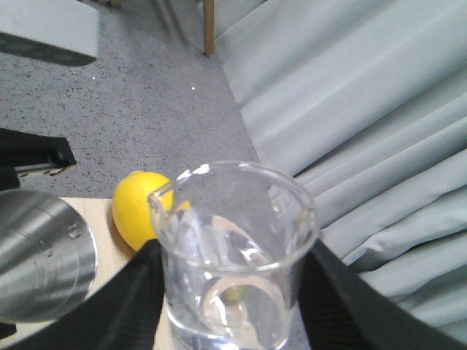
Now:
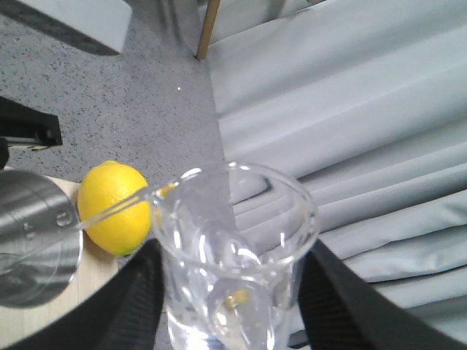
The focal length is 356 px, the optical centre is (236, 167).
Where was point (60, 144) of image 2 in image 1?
[74, 163]
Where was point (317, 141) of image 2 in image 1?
[342, 107]
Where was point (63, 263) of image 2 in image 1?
[83, 272]
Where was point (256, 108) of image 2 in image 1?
[274, 89]
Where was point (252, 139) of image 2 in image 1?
[276, 122]
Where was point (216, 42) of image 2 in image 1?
[222, 34]
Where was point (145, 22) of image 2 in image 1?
[147, 32]
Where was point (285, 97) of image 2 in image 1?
[302, 71]
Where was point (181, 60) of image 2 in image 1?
[190, 60]
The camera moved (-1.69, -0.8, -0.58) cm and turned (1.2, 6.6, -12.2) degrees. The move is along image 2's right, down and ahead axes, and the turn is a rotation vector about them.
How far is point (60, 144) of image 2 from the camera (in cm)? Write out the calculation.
Match in image 1: (74, 163)
Lens distortion: small
Corrected for the turn = (74, 163) rotated by (-1.2, -6.6, 12.2) degrees = (26, 130)
Shift in x = 26 - 60 = -34 px
Pixels from centre = 26 - 236 = -210 px
Depth = (focal length · move right - pixels from centre · move ahead) / shift = (356 · (-1.69) - (-210) · (-0.58)) / (-34) = (-601.64 - 121.8) / (-34) = -723.44 / (-34) = 21.3 cm
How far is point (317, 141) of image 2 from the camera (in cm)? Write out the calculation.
Match in image 1: (342, 107)
Lens distortion: small
Corrected for the turn = (342, 107) rotated by (-1.2, -6.6, 12.2) degrees = (308, 135)
Shift in x = 308 - 317 = -9 px, too small to triangulate
Depth ≈ 63.6 cm
